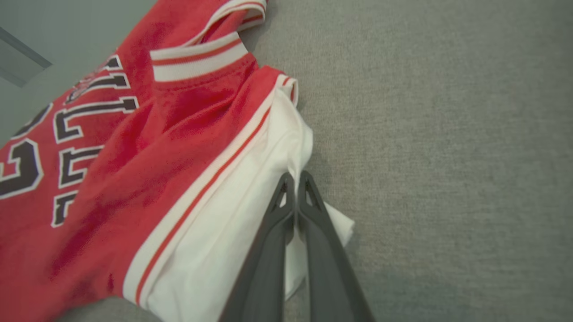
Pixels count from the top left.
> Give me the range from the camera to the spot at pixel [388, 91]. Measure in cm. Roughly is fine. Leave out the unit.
14
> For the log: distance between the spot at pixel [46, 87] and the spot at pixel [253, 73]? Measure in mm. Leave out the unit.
413
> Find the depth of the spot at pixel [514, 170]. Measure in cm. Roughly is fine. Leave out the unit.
10
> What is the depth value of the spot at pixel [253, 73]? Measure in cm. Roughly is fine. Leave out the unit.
16
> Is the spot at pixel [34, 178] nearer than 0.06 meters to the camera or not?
no
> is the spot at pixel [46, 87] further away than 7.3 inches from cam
yes
